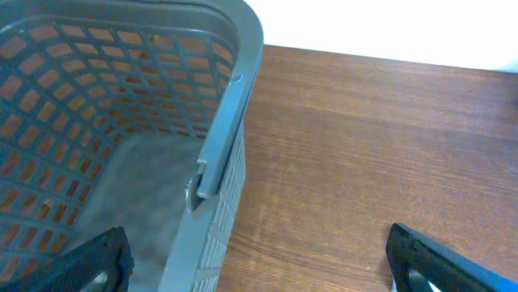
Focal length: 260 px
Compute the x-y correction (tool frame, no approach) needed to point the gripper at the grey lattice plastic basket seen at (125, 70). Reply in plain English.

17.7 centimeters to the left and 1.1 centimeters up, roughly.

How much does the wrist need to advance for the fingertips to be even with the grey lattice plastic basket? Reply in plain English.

Estimated 28.0 centimeters.

